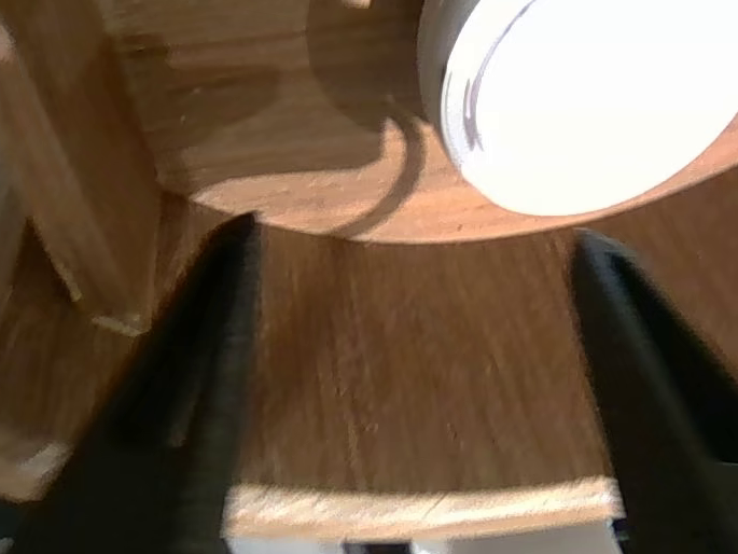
Of point (x=86, y=320) and the open drawer at (x=427, y=387), the one in front from the camera's view is point (x=86, y=320).
A straight line from point (x=670, y=265) to the open drawer at (x=427, y=387) would be 10cm long.
Relative to the camera, point (x=670, y=265) sits at a depth of 25cm.
The distance from the camera to point (x=736, y=317) is 23cm.
